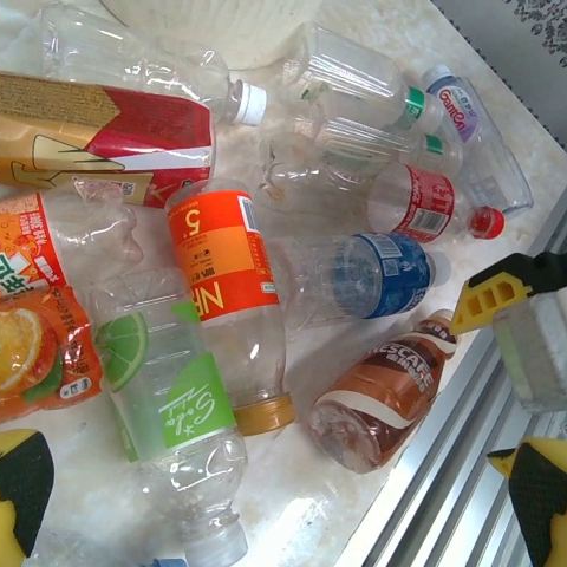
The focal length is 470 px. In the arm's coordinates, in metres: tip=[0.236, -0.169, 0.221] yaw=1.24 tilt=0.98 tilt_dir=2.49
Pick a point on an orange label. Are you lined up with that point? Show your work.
Orange label: at (220, 253)
Spot straight below the gripper: (127, 491)
Gap right in the image ≈ 0.027 m
Gap up in the image ≈ 0.130 m
Image right, in the arm's axes = (cos(yaw), sin(yaw)) = (cos(1.24), sin(1.24)) = (0.325, 0.946)
Image up, in the arm's axes = (-sin(yaw), cos(yaw)) = (-0.946, 0.325)
Move = gap right × image right + gap up × image up = 0.027 × (0.325, 0.946) + 0.130 × (-0.946, 0.325) = (-0.114, 0.068) m
Target = tip + move = (0.236, -0.169) + (-0.114, 0.068) = (0.122, -0.101) m
Length of the move = √((-0.114)² + 0.068²) = 0.133 m
Lined up (within 0.02 m)? 0.133 ≥ 0.02, so no
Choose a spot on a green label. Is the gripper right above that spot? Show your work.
Green label: at (168, 403)
Spot straight below the gripper: (127, 491)
Gap right in the image ≈ 0.007 m
Gap up in the image ≈ 0.039 m
Image right, in the arm's axes = (cos(yaw), sin(yaw)) = (cos(1.24), sin(1.24)) = (0.325, 0.946)
Image up, in the arm's axes = (-sin(yaw), cos(yaw)) = (-0.946, 0.325)
Move = gap right × image right + gap up × image up = 0.007 × (0.325, 0.946) + 0.039 × (-0.946, 0.325) = (-0.035, 0.019) m
Target = tip + move = (0.236, -0.169) + (-0.035, 0.019) = (0.201, -0.150) m
Length of the move = √((-0.035)² + 0.019²) = 0.040 m
Lined up (within 0.02 m)? 0.040 ≥ 0.02, so no
